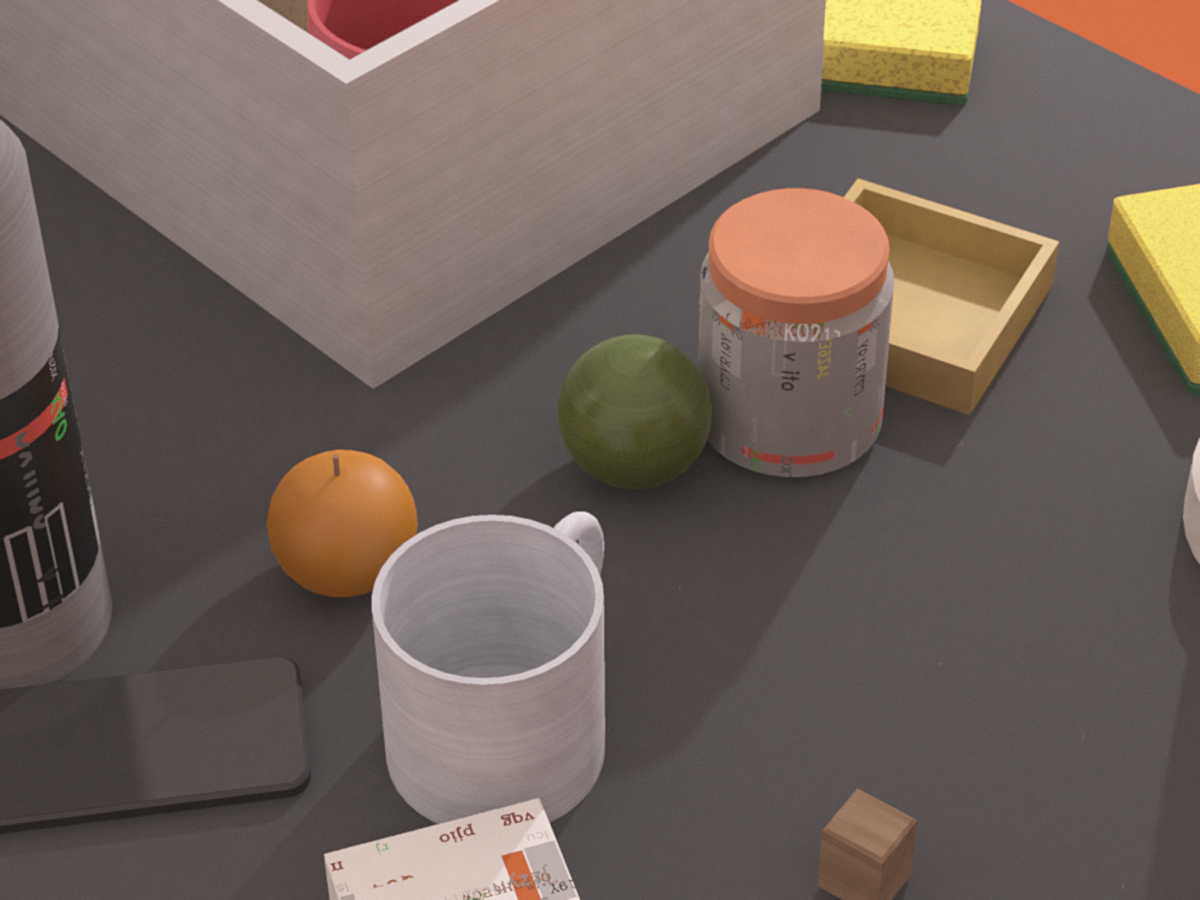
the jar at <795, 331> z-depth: 112 centimetres
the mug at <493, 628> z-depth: 109 centimetres
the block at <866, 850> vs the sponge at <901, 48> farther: the sponge
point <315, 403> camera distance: 122 centimetres
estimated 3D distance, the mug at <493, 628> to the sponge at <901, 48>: 44 centimetres
